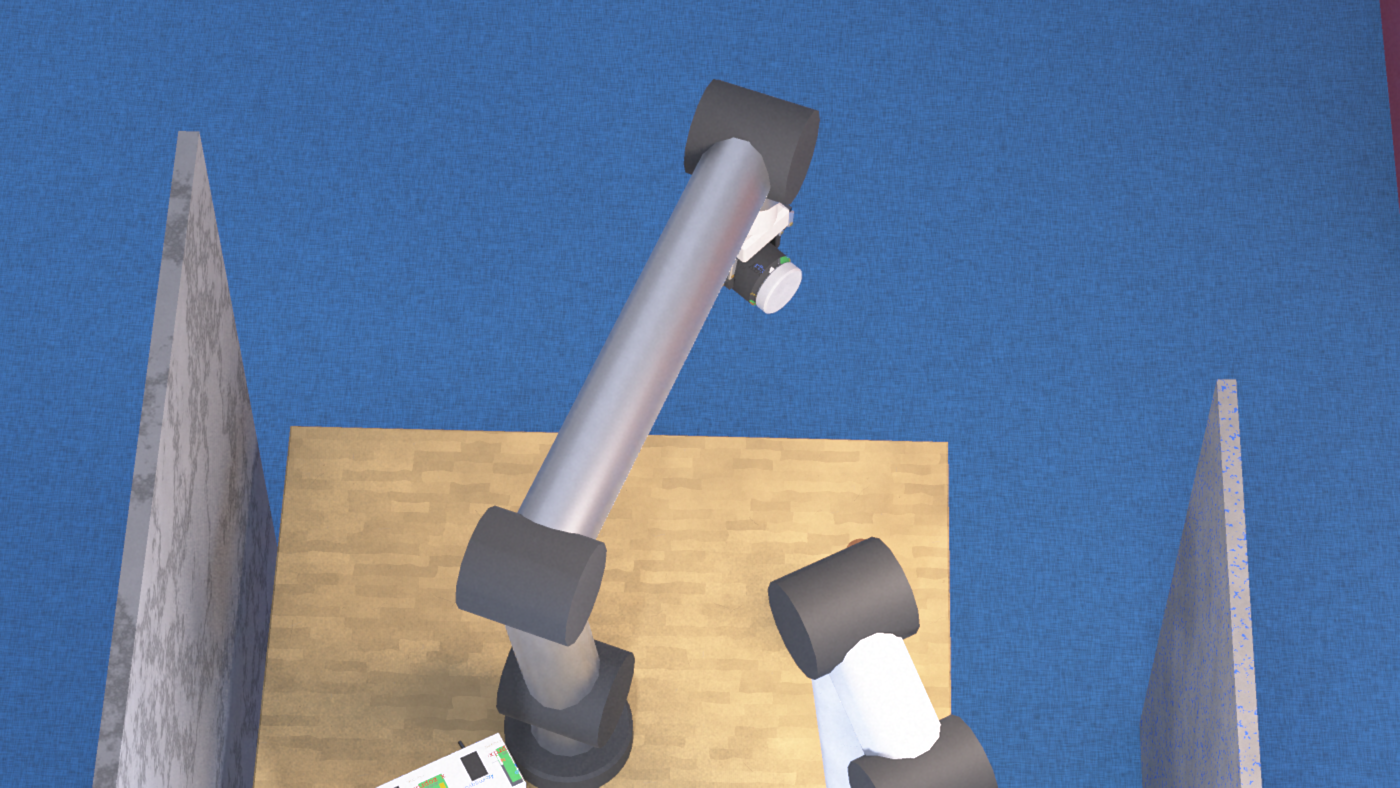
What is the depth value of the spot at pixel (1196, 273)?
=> 15.7 ft from the camera.
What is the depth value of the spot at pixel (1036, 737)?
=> 14.5 ft from the camera.
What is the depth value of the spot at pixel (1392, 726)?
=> 14.5 ft from the camera.
